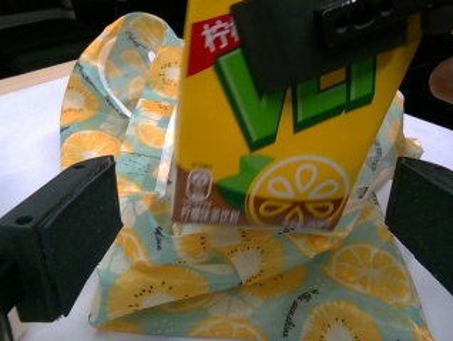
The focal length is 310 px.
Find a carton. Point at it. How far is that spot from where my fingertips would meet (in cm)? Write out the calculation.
Where the fingertips would meet: pixel (261, 175), depth ~ 11.2 cm
Carton: pixel (272, 147), depth ~ 8.5 cm
Forward = object depth - fingertip depth = 8.5 - 11.2 = -2.7 cm
Right of the fingertips ~ 0.1 cm
Down from the fingertips ~ -0.8 cm
Straight-line distance = sqrt(forward**2 + right**2 + down**2) = sqrt((-2.7)**2 + 0.1**2 + (-0.8)**2) = 2.8 cm
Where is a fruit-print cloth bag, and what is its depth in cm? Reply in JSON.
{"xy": [221, 281], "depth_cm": 16.5}
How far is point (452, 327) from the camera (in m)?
0.19
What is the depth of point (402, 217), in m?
0.10
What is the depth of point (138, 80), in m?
0.26
